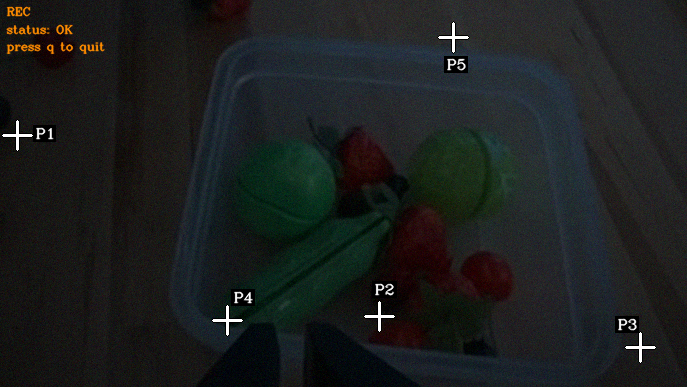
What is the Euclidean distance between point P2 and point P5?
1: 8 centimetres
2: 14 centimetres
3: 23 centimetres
3
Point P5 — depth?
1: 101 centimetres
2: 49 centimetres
2
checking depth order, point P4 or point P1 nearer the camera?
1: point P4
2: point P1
1
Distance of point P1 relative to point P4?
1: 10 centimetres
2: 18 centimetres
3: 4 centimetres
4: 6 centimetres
2
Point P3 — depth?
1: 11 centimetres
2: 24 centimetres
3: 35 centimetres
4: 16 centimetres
3
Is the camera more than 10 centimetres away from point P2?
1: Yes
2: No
1
